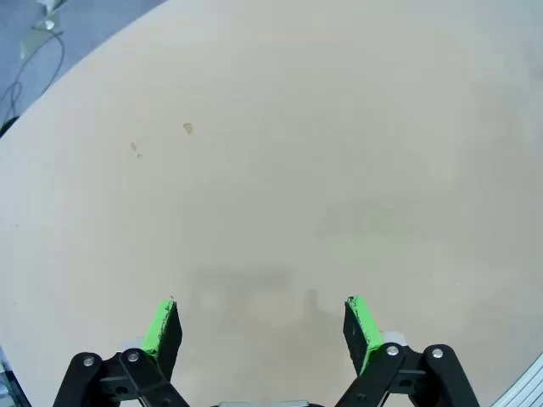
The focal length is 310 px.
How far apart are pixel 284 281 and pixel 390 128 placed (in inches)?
6.56

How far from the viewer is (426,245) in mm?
244

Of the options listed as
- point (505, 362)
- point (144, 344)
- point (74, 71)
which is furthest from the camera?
point (74, 71)

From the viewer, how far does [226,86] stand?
0.276 metres

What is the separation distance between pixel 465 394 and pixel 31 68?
7.005 feet

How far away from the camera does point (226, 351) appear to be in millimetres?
245

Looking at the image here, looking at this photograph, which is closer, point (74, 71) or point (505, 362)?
point (505, 362)

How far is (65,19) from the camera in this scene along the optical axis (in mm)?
1264

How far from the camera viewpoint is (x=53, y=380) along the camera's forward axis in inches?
9.79

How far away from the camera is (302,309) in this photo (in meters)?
0.245

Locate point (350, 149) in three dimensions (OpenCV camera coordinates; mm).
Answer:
(65, -62, 260)

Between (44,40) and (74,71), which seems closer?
(74,71)

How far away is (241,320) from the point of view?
0.811 ft

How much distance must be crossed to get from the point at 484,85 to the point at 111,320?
1.497ft

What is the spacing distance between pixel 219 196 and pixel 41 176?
0.738ft

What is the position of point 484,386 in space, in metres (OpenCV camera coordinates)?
(0.203, 0.163, 0.221)

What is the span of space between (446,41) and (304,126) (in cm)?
20.3

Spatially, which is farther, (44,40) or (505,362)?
(44,40)

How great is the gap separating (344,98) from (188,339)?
260mm

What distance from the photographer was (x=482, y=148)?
0.251 metres

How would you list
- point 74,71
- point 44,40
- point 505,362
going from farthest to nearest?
1. point 44,40
2. point 74,71
3. point 505,362

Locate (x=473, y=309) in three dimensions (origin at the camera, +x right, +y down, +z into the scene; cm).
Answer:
(17.9, 8.2, 23.3)

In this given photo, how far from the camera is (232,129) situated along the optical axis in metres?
0.270
